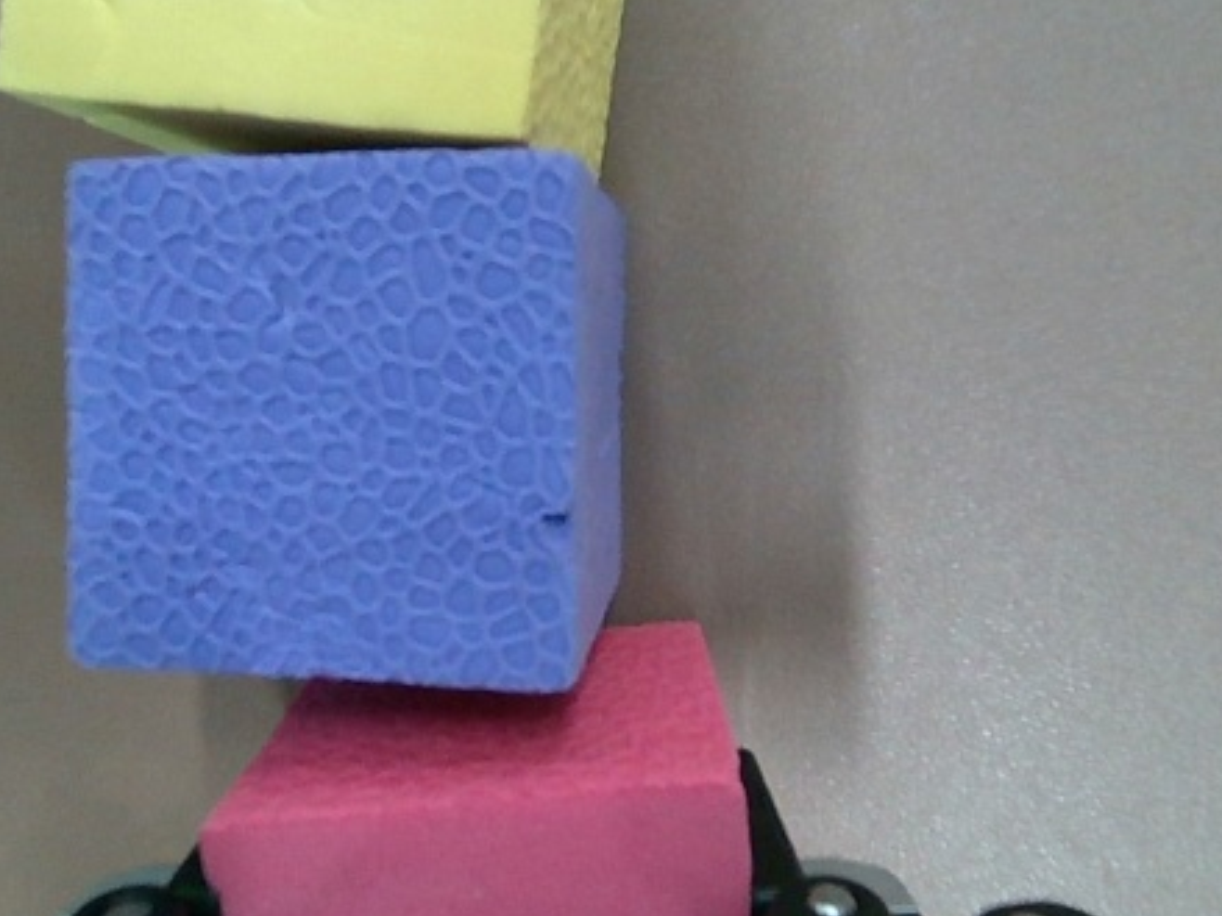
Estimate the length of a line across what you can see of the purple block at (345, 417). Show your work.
Physical span ≈ 5.5 cm
Edge pixels: (345, 154), (345, 677)
Span in the image = 677 − 154 = 523 px
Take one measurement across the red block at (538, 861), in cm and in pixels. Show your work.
Physical span ≈ 5.7 cm
Edge pixels: (223, 911), (745, 829)
Span in the image = √((745 − 223)² + (911 − 829)²) = 528 px
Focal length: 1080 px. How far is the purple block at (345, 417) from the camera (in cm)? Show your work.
Distance from the camera = focal length × physical span ÷ span in the image = 1080 × 5.5 ÷ 523 = 11.4 cm
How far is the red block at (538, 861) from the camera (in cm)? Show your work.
Distance from the camera = focal length × physical span ÷ span in the image = 1080 × 5.7 ÷ 528 = 11.7 cm
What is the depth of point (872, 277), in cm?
16.7
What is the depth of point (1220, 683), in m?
0.16
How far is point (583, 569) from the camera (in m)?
0.12
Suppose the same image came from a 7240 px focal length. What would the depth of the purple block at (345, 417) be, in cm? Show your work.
Distance from the camera = focal length × physical span ÷ span in the image = 7240 × 5.5 ÷ 523 = 76.1 cm
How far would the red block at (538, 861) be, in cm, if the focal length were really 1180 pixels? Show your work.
Distance from the camera = focal length × physical span ÷ span in the image = 1180 × 5.7 ÷ 528 = 12.7 cm
